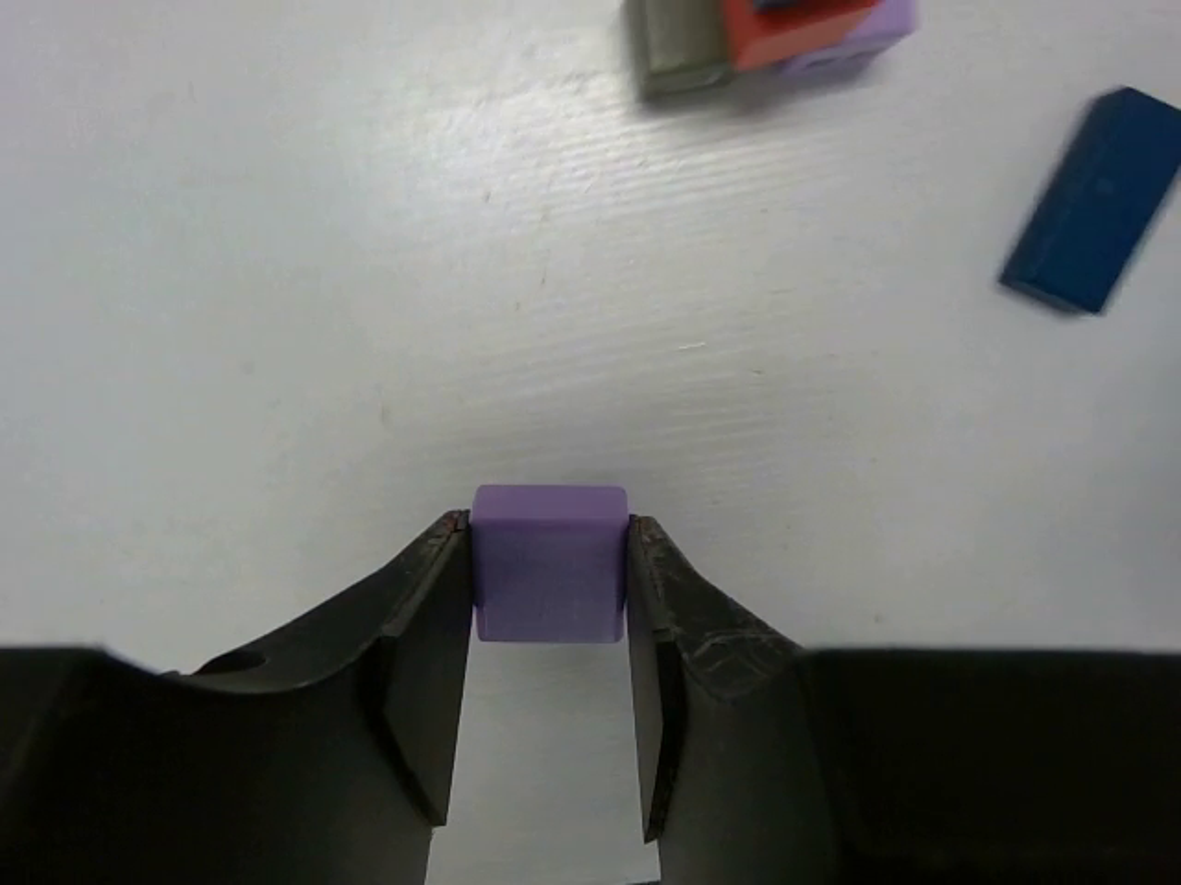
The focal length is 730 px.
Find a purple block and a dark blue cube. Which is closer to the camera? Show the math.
Purple block: at (547, 542), depth ≈ 13.5 cm
Dark blue cube: at (1104, 194), depth ≈ 21.2 cm
Comparison: 13.5 < 21.2
Closer to the camera: purple block
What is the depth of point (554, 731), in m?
0.273
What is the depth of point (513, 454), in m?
0.248
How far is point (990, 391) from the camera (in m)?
0.240
